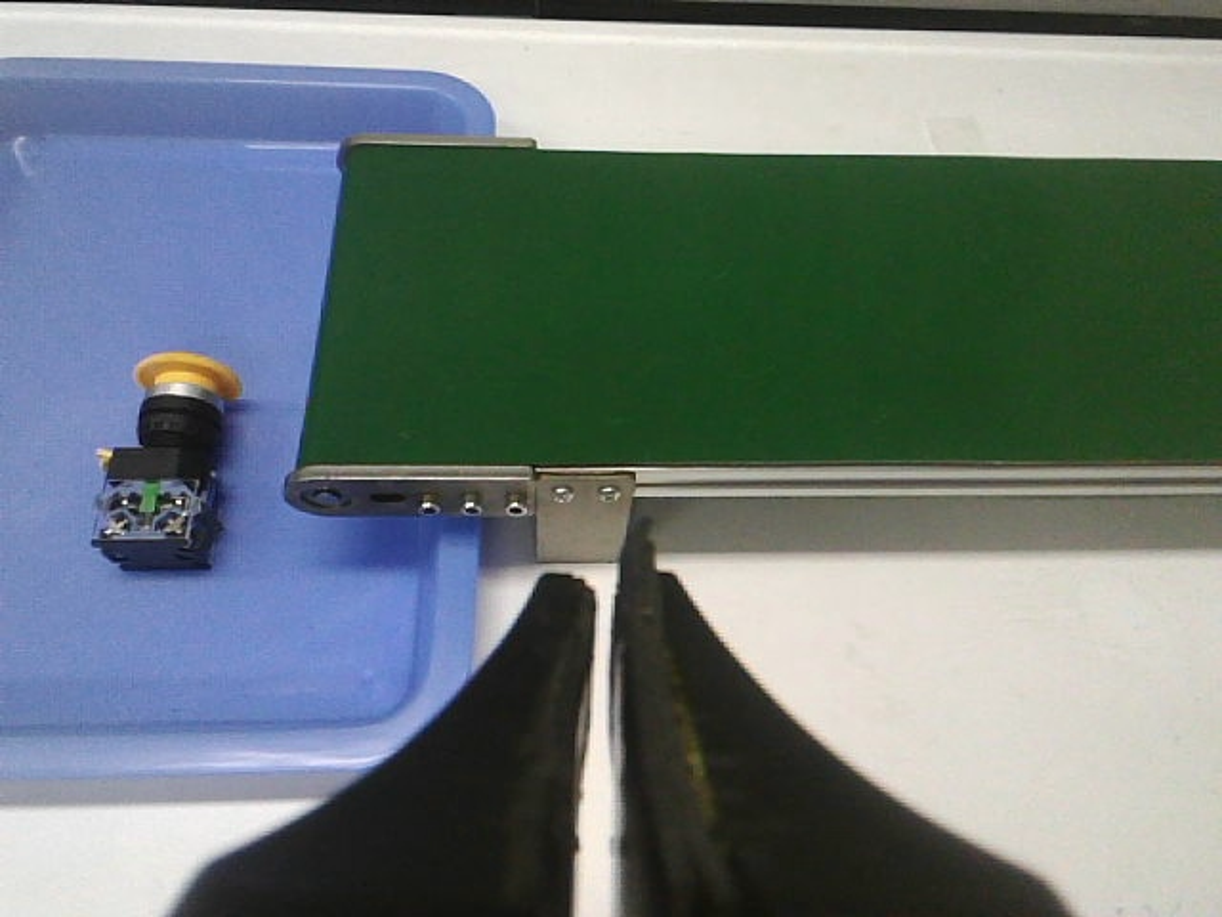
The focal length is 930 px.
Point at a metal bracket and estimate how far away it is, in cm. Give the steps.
Location: (583, 507)
Opposite edges: (537, 515), (629, 515)
Size in the image = 629 - 537 = 92 px
Actual size ≈ 3.2 cm
Distance = focal length · actual size / size in the image = 930 · 3.2 / 92 = 32.3 cm
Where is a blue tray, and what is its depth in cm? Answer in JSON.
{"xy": [167, 190], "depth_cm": 45.1}
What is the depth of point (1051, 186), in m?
0.389
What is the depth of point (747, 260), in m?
0.360
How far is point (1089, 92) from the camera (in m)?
0.527
